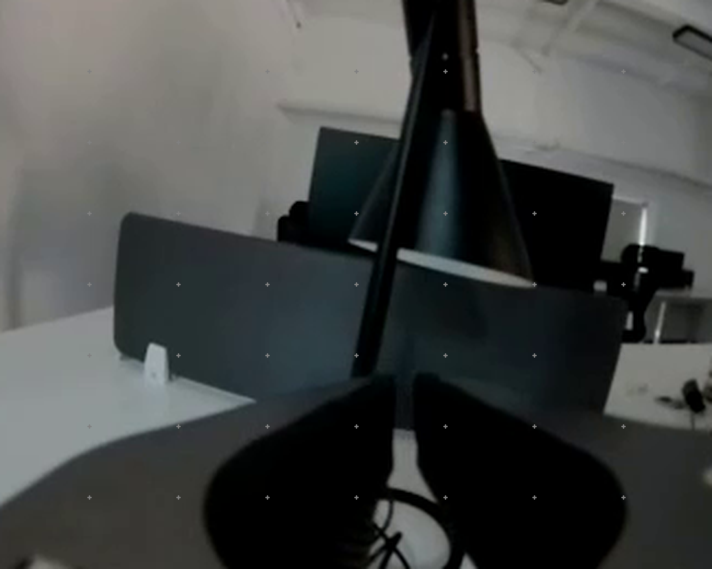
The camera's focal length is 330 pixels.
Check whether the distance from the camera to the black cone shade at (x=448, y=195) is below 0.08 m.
No
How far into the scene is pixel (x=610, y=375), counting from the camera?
0.42 m
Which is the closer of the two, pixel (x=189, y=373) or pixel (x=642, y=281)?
Pixel (x=189, y=373)
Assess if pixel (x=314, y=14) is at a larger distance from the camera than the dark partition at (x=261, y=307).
Yes
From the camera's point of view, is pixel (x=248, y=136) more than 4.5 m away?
No
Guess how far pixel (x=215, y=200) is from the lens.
2.27 m
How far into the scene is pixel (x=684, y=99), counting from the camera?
2.49 m
